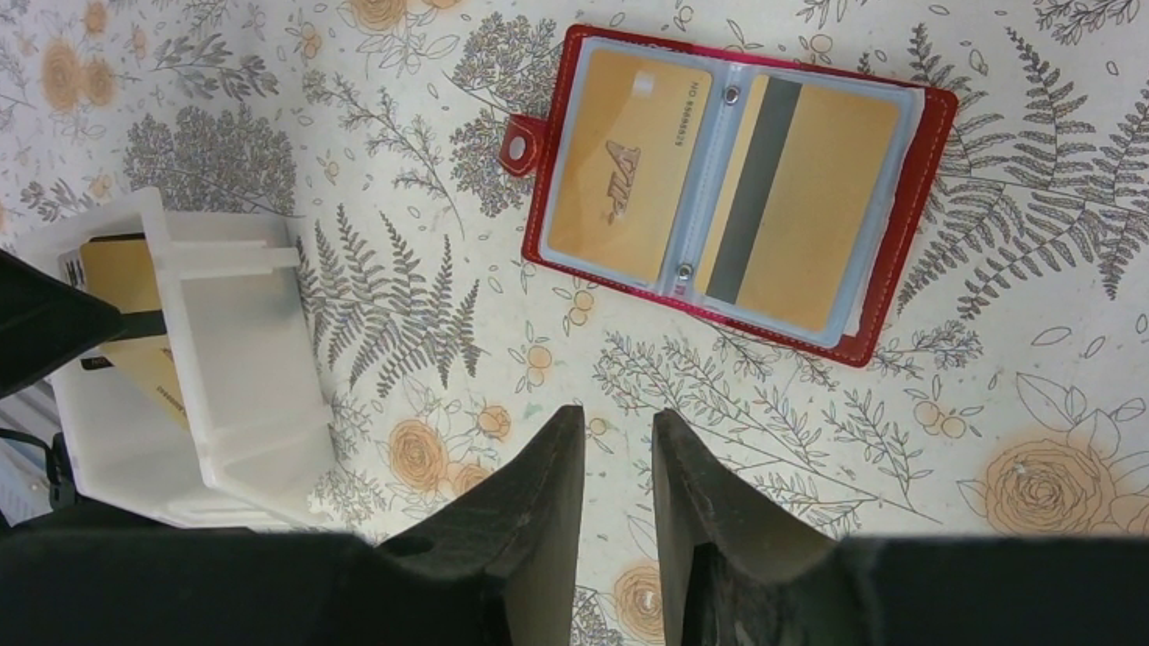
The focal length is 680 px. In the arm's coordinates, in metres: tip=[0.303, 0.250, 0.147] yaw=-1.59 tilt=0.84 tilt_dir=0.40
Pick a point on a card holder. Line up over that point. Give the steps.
Card holder: at (736, 166)
Spot straight below the gripper: (765, 344)
Offset right in the image ≈ -0.009 m
Offset up in the image ≈ 0.071 m
Image right, in the arm's axes = (cos(yaw), sin(yaw)) = (cos(-1.59), sin(-1.59)) = (-0.019, -1.000)
Image up, in the arm's axes = (-sin(yaw), cos(yaw)) = (1.000, -0.019)
Move = offset right × image right + offset up × image up = -0.009 × (-0.019, -1.000) + 0.071 × (1.000, -0.019) = (0.071, 0.008) m
New position = tip + move = (0.303, 0.250) + (0.071, 0.008) = (0.374, 0.258) m
Distance to move = √(0.071² + 0.008²) = 0.071 m
Lined up to begin with (within 0.02 m)? 0.071 ≥ 0.02, so no
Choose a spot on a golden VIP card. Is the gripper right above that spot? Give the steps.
Golden VIP card: at (635, 127)
Spot straight below the gripper: (765, 344)
Offset right in the image ≈ -0.052 m
Offset up in the image ≈ 0.089 m
Image right, in the arm's axes = (cos(yaw), sin(yaw)) = (cos(-1.59), sin(-1.59)) = (-0.019, -1.000)
Image up, in the arm's axes = (-sin(yaw), cos(yaw)) = (1.000, -0.019)
Move = offset right × image right + offset up × image up = -0.052 × (-0.019, -1.000) + 0.089 × (1.000, -0.019) = (0.090, 0.050) m
New position = tip + move = (0.303, 0.250) + (0.090, 0.050) = (0.393, 0.300) m
Distance to move = √(0.090² + 0.050²) = 0.103 m
Lined up (within 0.02 m)? 0.103 ≥ 0.02, so no
